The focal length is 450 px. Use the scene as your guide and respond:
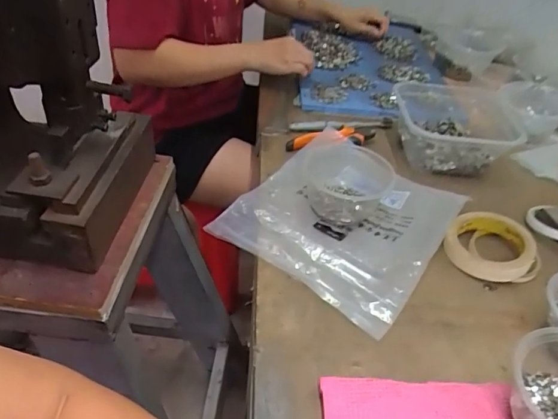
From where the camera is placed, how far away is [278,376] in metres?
0.405

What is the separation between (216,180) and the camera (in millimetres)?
936

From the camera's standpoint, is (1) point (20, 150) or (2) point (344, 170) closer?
(1) point (20, 150)

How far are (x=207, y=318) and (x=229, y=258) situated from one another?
0.258 meters

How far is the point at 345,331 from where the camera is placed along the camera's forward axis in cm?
44.4

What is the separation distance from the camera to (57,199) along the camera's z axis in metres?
0.461

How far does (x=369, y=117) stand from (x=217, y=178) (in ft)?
1.115

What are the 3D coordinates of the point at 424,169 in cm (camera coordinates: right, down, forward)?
(21.8, -6.0, 67.0)

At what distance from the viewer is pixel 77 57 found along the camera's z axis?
0.468 m

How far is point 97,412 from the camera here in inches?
12.24

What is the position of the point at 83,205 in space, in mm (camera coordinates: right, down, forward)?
(-205, -4, 470)

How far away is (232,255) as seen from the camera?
116.8 centimetres

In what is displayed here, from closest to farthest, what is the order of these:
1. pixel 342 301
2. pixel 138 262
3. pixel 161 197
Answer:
pixel 342 301 < pixel 138 262 < pixel 161 197

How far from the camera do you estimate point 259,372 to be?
408mm

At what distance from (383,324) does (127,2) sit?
67.8 centimetres

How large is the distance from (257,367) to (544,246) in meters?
0.399

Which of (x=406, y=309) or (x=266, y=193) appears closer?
(x=406, y=309)

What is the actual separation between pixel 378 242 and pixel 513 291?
0.160 m

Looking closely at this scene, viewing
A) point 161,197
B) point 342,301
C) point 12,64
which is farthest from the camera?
point 161,197

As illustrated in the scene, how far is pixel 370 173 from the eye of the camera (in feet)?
2.032

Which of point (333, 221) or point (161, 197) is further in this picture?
point (161, 197)

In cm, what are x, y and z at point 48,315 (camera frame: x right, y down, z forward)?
(-25.1, 11.6, 48.7)

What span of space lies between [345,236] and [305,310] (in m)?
0.125
